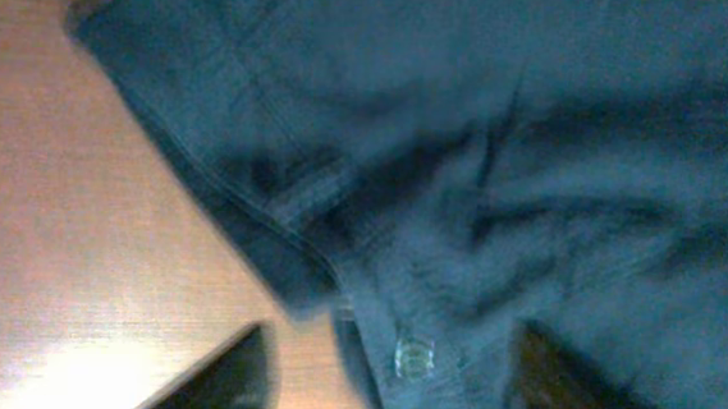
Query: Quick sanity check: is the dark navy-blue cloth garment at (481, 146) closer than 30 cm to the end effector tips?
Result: yep
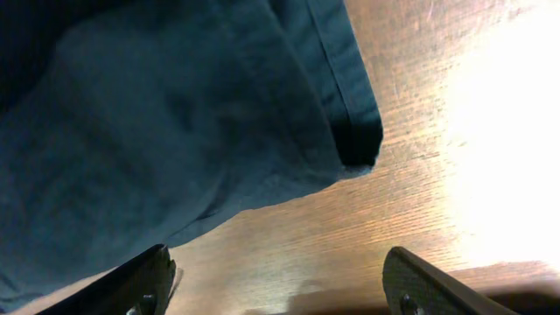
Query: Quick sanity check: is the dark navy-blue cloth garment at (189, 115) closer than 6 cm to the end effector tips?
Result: nope
